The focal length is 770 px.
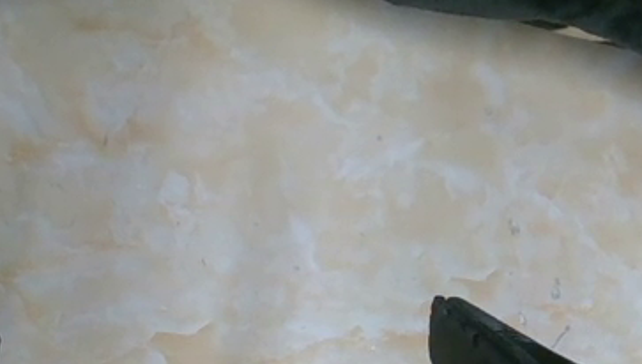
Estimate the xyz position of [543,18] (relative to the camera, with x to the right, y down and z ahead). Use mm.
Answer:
(97, -73, 362)

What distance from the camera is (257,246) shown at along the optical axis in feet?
1.201

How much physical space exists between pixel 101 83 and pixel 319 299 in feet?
0.485

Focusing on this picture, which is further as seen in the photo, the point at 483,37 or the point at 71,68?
the point at 483,37

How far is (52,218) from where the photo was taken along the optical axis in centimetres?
34.0

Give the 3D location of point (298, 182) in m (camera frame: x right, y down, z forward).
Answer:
(-0.013, 0.001, 0.380)

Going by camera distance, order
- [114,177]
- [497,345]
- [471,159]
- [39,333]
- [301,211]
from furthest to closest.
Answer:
1. [471,159]
2. [301,211]
3. [114,177]
4. [39,333]
5. [497,345]

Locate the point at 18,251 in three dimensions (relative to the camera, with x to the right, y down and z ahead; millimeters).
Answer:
(-138, 32, 332)

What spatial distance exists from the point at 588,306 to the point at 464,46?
5.87 inches

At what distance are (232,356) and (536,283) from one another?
16.1cm

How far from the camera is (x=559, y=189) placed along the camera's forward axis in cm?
42.1

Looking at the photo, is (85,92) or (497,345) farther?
(85,92)

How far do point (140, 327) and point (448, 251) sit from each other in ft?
0.518

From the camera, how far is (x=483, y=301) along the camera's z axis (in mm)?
393

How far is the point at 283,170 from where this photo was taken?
1.243 feet

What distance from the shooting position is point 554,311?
1.324ft

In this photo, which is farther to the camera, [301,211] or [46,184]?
[301,211]

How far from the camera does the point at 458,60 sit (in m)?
0.421

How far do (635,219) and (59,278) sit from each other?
0.300 meters

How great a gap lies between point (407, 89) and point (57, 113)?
179 millimetres

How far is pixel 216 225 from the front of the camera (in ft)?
1.189

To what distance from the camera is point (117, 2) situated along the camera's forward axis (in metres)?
0.374

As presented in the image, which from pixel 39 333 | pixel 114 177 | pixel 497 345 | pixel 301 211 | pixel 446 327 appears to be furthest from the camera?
pixel 301 211
